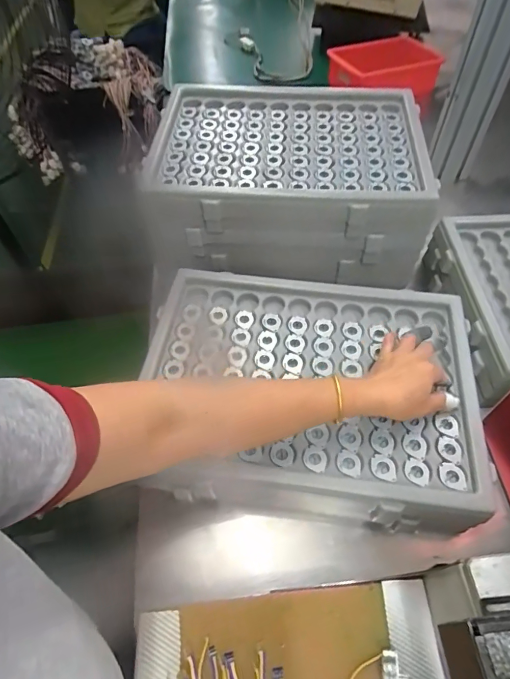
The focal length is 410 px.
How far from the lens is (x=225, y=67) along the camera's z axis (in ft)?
4.507

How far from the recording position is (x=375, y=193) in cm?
54.7

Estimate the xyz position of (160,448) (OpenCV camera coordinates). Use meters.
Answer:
(-0.076, 0.089, 0.326)

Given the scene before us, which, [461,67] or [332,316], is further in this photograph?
[461,67]

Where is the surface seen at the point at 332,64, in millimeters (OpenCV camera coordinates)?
(217, -761, 1155)

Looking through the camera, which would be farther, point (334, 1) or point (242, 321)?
point (334, 1)

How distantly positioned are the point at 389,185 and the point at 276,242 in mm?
172

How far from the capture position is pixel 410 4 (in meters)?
1.214

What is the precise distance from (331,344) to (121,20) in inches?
99.79

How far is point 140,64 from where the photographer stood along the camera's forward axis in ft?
5.794

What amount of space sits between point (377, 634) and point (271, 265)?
0.489m

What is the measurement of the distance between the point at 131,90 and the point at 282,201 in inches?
50.56

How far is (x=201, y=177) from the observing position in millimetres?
584

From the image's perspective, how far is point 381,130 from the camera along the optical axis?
0.642 metres

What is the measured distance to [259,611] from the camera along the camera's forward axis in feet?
1.198

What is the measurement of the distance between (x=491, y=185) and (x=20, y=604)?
3.417 ft

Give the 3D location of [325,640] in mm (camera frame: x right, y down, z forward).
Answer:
(64, 270, 352)

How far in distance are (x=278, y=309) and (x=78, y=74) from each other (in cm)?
154.5

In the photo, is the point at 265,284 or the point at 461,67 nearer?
the point at 265,284

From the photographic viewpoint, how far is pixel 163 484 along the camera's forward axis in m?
0.467

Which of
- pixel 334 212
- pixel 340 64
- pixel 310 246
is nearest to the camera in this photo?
pixel 334 212

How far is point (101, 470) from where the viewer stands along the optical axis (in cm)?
30.1

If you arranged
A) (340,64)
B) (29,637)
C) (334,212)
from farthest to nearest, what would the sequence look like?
(340,64)
(334,212)
(29,637)
